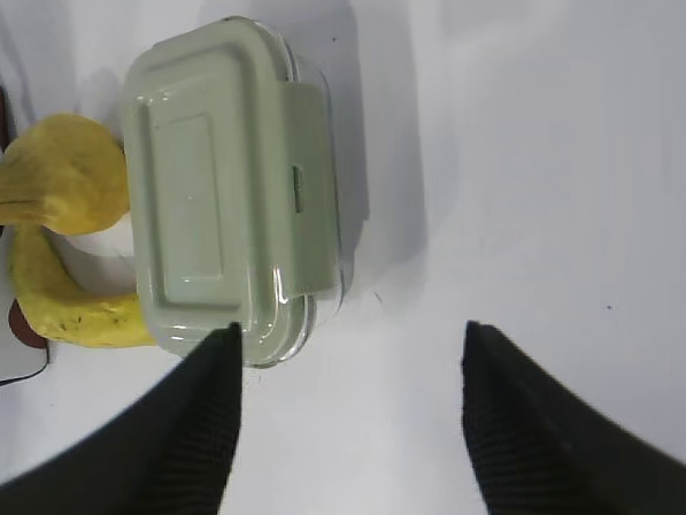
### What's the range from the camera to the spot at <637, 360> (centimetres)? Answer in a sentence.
Seen from the camera, the spot at <637, 360> lies at a depth of 20.2 cm.

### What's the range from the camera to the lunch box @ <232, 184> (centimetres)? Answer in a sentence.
Seen from the camera, the lunch box @ <232, 184> lies at a depth of 22.8 cm.

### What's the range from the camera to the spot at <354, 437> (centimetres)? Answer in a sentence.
Seen from the camera, the spot at <354, 437> lies at a depth of 28.0 cm.

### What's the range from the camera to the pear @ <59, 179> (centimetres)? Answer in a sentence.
Seen from the camera, the pear @ <59, 179> lies at a depth of 32.1 cm.

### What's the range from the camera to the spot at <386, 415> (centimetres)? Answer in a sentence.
Seen from the camera, the spot at <386, 415> lies at a depth of 26.8 cm.

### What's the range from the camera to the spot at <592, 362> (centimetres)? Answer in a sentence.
Seen from the camera, the spot at <592, 362> lies at a depth of 21.1 cm.

